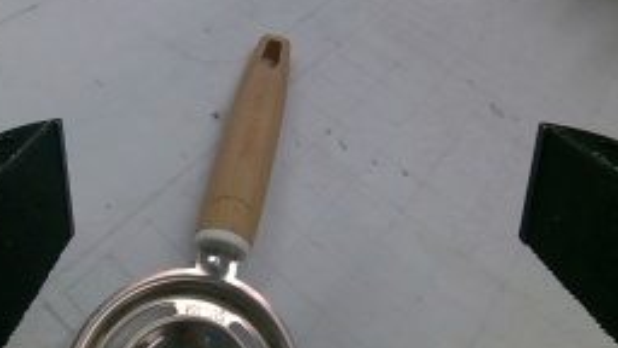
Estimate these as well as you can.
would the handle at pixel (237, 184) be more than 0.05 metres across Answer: nope
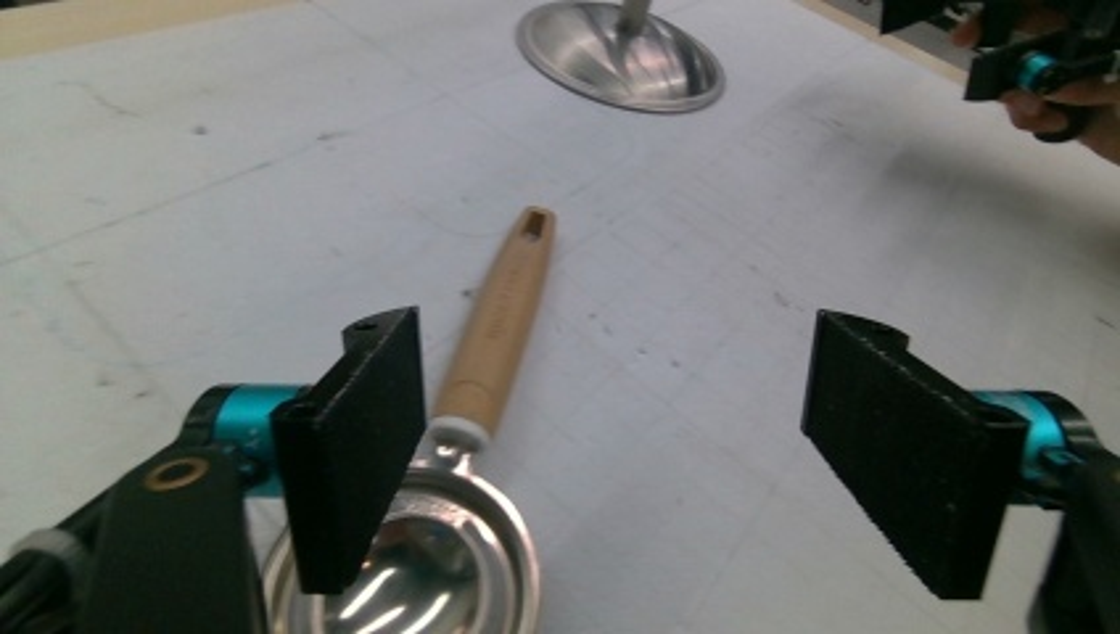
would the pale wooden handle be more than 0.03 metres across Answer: nope
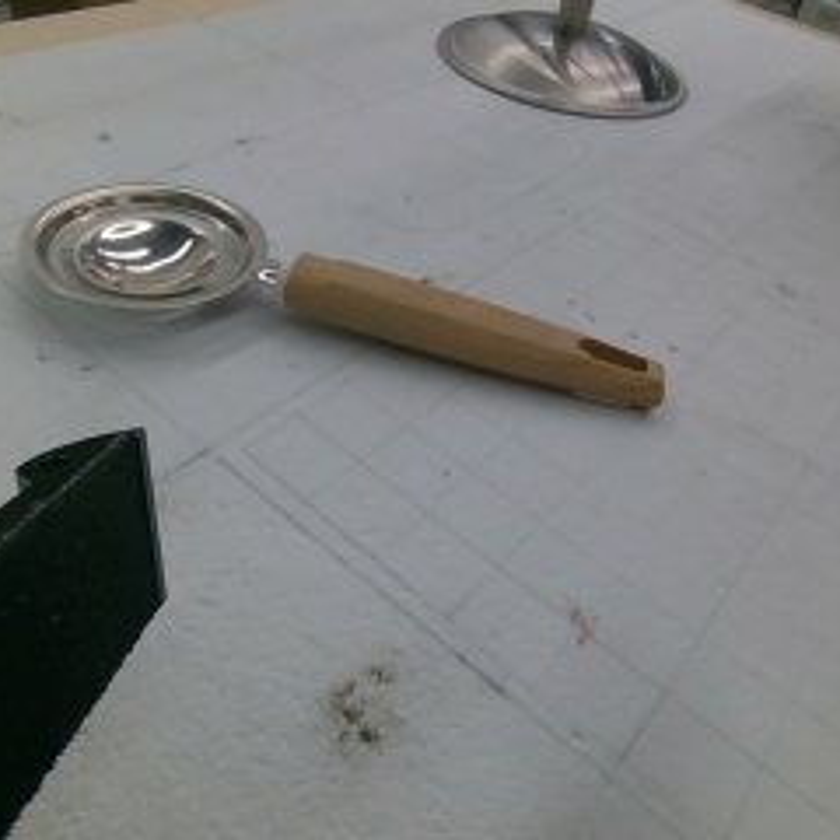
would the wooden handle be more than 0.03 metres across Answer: nope
